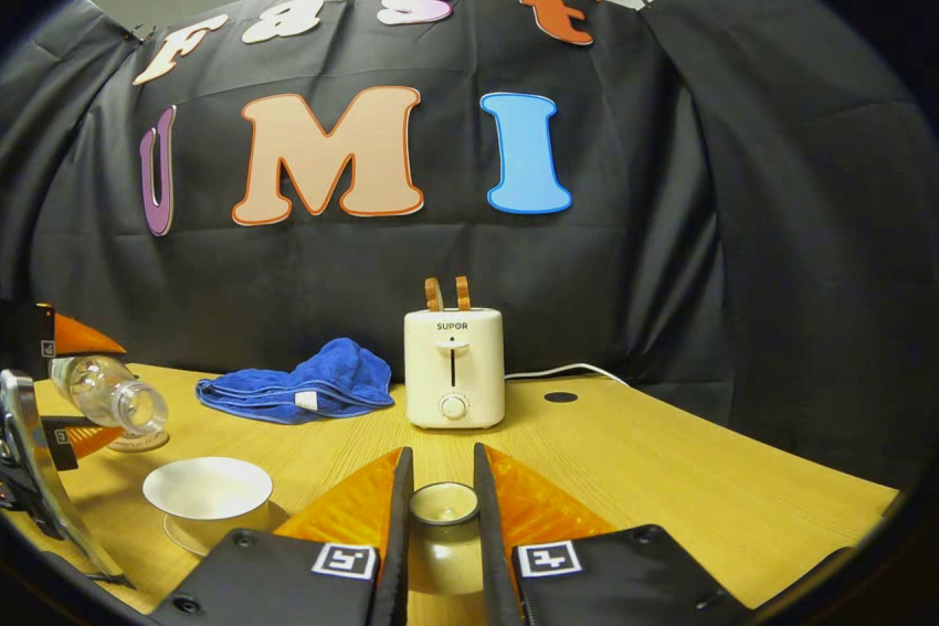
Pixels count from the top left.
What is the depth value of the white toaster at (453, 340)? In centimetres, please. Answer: 44.1
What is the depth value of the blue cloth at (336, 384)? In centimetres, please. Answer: 54.3
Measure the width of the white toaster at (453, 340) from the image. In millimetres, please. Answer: 131
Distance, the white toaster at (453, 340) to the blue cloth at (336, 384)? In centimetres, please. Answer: 23.7
